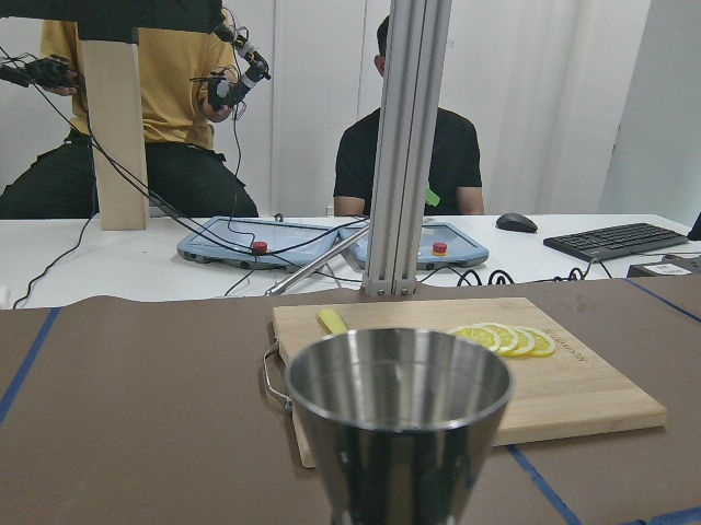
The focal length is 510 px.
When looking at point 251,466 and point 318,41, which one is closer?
point 251,466

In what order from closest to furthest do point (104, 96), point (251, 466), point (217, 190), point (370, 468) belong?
point (370, 468), point (251, 466), point (104, 96), point (217, 190)

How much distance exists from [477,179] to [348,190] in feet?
1.405

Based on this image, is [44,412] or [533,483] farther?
[44,412]

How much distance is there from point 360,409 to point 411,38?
50.9cm

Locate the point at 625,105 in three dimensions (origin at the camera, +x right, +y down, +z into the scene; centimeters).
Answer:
(119.2, -69.5, 220.5)

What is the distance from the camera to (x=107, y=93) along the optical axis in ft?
3.440

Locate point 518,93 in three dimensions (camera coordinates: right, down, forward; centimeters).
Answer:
(87.7, -90.3, 266.9)

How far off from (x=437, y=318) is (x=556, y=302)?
0.216 metres

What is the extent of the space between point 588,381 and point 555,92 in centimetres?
234.0

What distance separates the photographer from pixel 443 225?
49.42 inches

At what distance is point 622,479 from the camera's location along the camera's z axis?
392 mm

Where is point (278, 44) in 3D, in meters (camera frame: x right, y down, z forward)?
(-0.327, -0.999, 2.297)

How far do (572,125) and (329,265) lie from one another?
1.889m

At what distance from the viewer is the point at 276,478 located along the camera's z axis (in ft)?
1.207

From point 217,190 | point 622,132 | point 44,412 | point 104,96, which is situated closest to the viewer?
point 44,412

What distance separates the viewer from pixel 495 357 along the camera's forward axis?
11.7cm

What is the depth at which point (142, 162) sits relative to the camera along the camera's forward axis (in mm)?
1138

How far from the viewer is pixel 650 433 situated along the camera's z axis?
448 mm

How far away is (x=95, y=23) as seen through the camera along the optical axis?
99.4cm

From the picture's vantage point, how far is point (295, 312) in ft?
1.875

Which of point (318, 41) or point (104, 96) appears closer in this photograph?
point (104, 96)

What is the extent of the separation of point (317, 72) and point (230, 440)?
7.370ft
